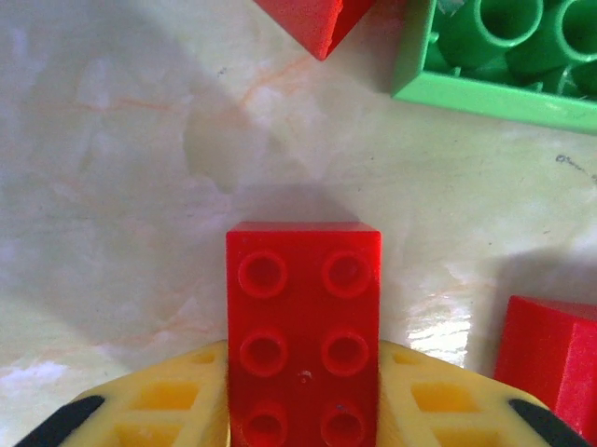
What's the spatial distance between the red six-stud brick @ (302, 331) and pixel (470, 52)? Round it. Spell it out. Seven centimetres.
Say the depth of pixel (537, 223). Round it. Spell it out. Nine centimetres.
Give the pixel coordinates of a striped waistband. Striped waistband not visible.
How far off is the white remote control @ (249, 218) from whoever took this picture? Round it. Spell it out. Can't see any white remote control.
